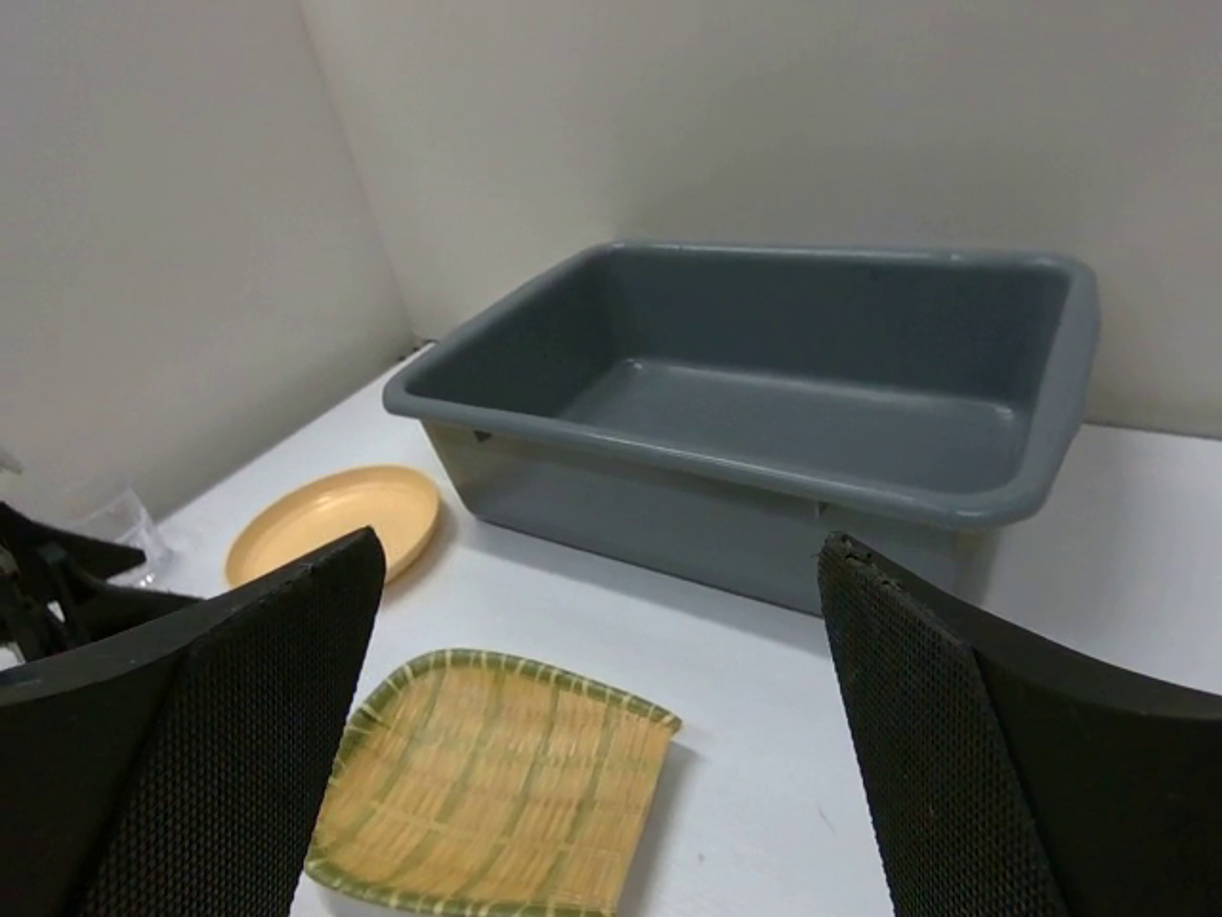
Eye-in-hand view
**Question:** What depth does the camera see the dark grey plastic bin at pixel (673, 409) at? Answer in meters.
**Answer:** 0.800 meters

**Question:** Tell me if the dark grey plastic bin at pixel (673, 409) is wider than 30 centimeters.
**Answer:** Yes

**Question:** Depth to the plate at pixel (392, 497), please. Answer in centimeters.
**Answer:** 74.1 centimeters

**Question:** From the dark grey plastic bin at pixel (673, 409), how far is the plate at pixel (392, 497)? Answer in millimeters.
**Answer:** 301 millimeters

